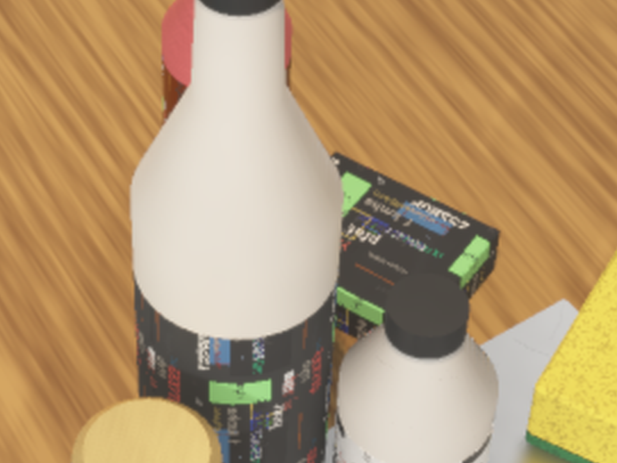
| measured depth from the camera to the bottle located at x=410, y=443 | 77 cm |
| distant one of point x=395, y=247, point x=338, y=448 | point x=395, y=247 |
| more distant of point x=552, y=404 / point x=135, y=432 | point x=552, y=404 |
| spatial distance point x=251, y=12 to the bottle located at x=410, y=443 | 19 cm |
